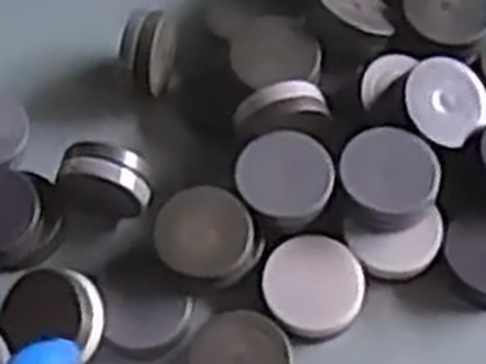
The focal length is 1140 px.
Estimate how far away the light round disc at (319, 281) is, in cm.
38.2
